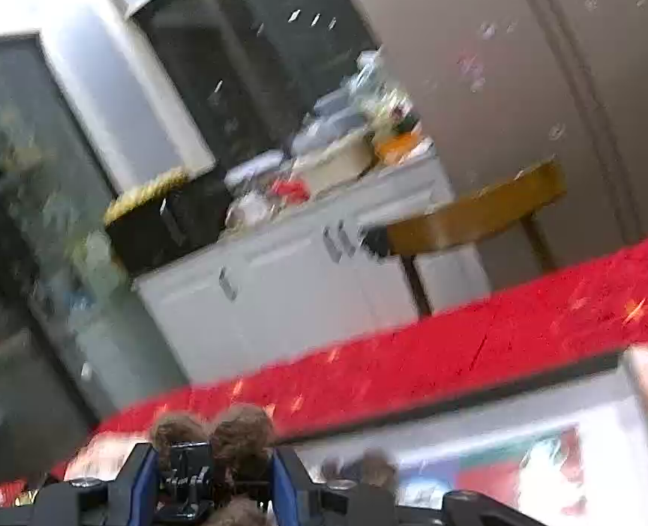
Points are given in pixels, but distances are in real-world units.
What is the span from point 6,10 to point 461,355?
2648mm

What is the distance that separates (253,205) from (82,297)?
0.816 metres

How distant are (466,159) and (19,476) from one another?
175.0cm

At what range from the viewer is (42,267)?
2.026 metres

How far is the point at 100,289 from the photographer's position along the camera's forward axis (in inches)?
89.71

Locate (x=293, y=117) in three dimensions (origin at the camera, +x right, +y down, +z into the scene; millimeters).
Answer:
(-114, -622, 2332)

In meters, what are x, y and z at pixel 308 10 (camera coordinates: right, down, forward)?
(-0.025, -1.041, 2.147)

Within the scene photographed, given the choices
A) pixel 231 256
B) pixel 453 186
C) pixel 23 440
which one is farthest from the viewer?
pixel 231 256

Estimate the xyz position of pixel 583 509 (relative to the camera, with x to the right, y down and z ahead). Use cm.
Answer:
(15.1, 12.9, 26.5)

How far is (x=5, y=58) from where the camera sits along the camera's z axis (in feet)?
7.079

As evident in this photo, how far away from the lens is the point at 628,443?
292 mm

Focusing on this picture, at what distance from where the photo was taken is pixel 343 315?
2.024 metres

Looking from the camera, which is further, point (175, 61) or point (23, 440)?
point (175, 61)

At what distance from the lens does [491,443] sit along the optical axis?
360mm

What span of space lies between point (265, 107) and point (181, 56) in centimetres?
46.7

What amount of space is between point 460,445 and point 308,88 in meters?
2.086

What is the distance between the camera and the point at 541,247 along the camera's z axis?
1126 mm

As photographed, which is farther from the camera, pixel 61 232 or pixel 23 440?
pixel 61 232

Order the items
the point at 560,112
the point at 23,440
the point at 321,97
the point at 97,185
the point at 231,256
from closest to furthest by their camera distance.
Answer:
the point at 560,112, the point at 23,440, the point at 231,256, the point at 321,97, the point at 97,185

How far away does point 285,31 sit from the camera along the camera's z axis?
7.267ft

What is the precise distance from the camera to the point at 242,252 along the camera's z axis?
2061 millimetres

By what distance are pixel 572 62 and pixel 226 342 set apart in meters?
1.653
